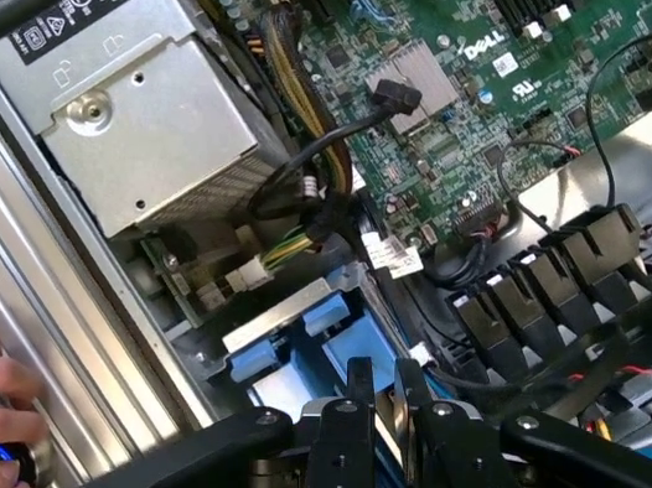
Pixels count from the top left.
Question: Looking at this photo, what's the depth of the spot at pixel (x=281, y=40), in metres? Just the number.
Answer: 0.228

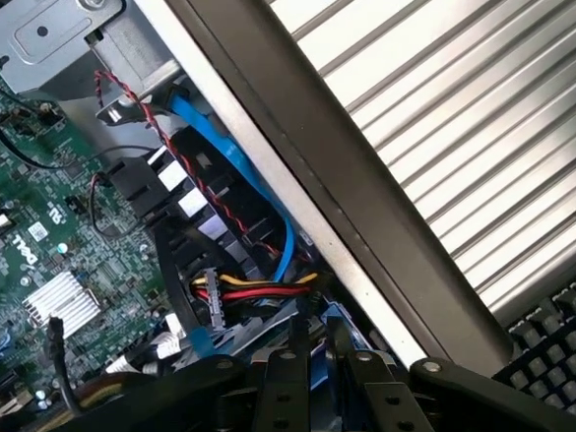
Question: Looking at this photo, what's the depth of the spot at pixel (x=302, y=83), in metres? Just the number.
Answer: 0.171

